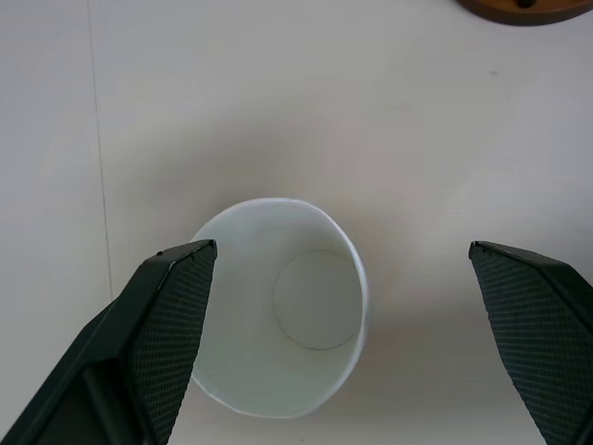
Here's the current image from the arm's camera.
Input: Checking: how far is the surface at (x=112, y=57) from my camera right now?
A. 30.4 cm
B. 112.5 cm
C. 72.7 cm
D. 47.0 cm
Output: A.
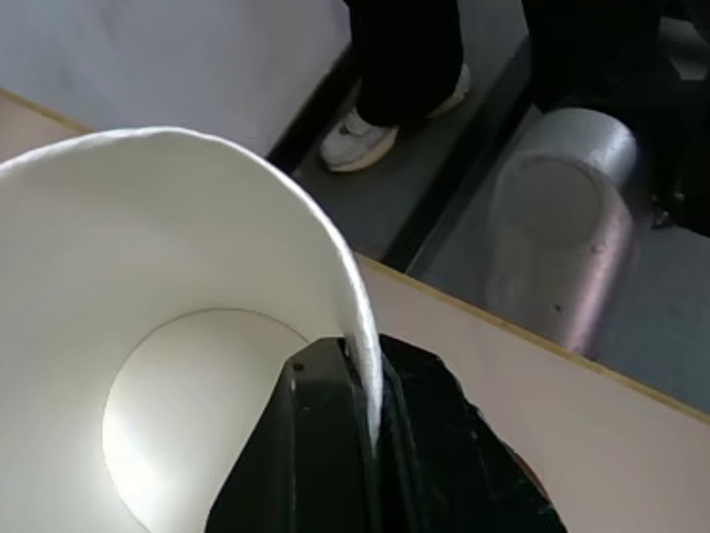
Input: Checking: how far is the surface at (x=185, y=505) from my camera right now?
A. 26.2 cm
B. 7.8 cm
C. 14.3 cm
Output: C.
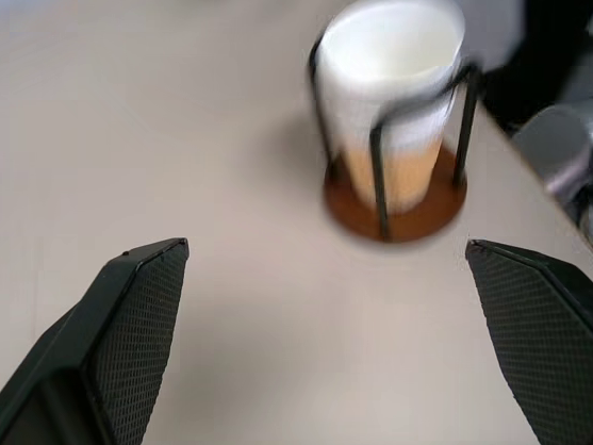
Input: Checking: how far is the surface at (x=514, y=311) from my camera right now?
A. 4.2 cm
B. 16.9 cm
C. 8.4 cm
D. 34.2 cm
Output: C.
